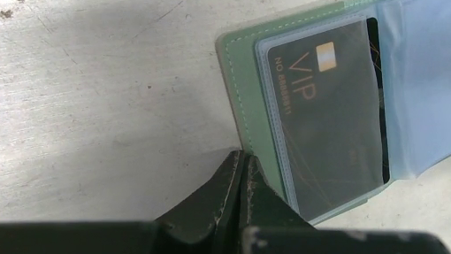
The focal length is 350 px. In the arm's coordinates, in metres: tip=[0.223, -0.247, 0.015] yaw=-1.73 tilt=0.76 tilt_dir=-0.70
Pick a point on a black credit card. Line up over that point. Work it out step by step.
Black credit card: at (329, 99)
Where the gripper would land: (240, 158)
Offset right in the picture ≈ 0.037 m
Offset up in the picture ≈ 0.025 m
Picture right, in the arm's axes = (cos(yaw), sin(yaw)) = (cos(-1.73), sin(-1.73)) = (-0.159, -0.987)
Picture up, in the arm's axes = (-sin(yaw), cos(yaw)) = (0.987, -0.159)
Move = offset right · picture right + offset up · picture up = 0.037 · (-0.159, -0.987) + 0.025 · (0.987, -0.159) = (0.019, -0.040) m
Goal = tip + move = (0.223, -0.247) + (0.019, -0.040) = (0.242, -0.287) m
Length of the move = √(0.019² + (-0.040)²) = 0.044 m
Already lined up (within 0.02 m)? 0.044 ≥ 0.02, so no
